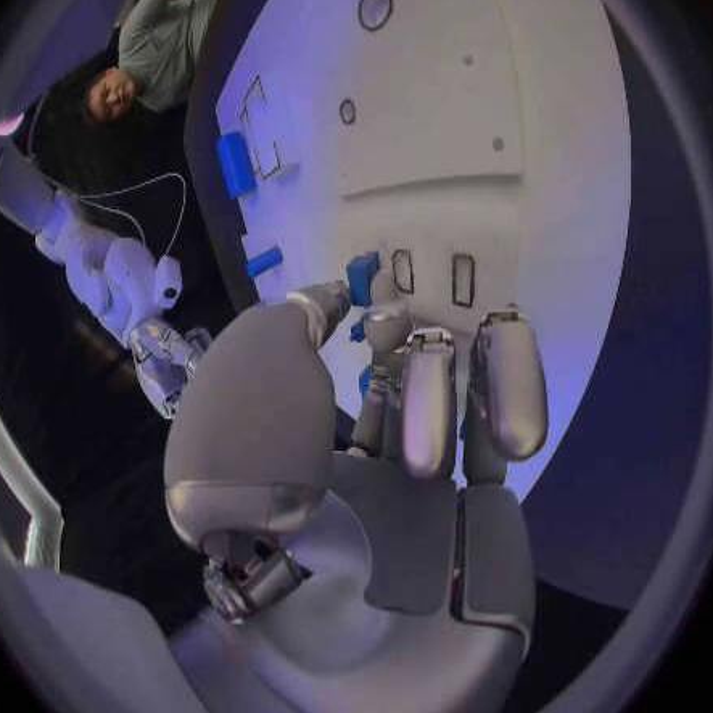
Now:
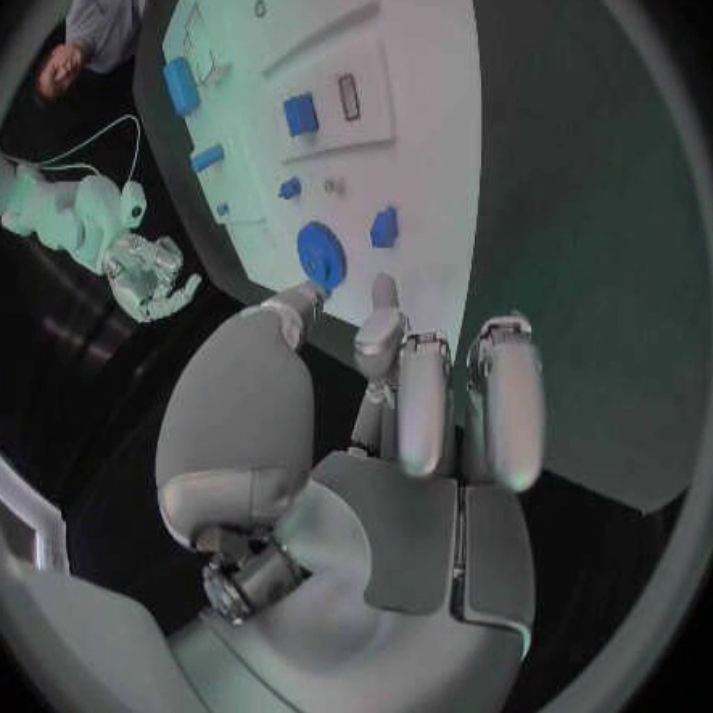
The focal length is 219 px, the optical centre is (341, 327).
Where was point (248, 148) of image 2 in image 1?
[314, 270]
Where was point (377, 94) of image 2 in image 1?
[499, 289]
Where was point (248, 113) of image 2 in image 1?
[318, 233]
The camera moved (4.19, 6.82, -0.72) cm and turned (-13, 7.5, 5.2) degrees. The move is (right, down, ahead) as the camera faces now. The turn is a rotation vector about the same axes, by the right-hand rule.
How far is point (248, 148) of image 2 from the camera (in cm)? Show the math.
In image 1: (314, 270)
Lens distortion: too large to triangulate
Depth by eye ~ 19.1 cm
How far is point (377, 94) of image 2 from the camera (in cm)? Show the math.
In image 1: (499, 289)
Lens distortion: too large to triangulate
Depth by eye ~ 10.0 cm
